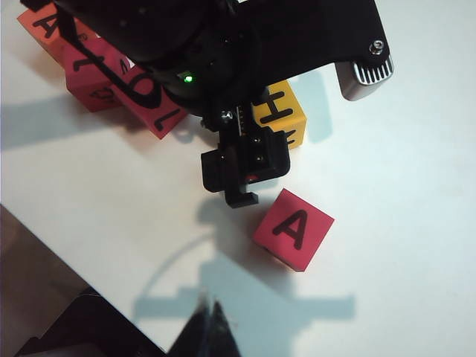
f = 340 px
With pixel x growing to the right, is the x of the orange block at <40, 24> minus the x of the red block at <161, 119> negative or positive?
Negative
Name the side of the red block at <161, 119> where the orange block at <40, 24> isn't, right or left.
Right
